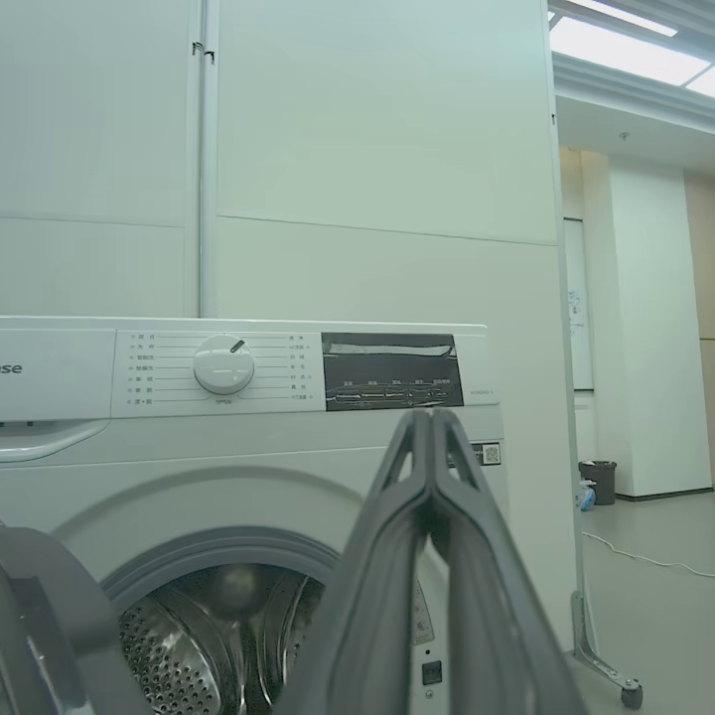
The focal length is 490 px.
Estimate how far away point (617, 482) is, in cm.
323.9
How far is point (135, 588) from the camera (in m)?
0.390
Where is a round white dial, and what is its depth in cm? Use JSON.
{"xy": [222, 356], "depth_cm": 42.5}
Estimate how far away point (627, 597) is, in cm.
175.3
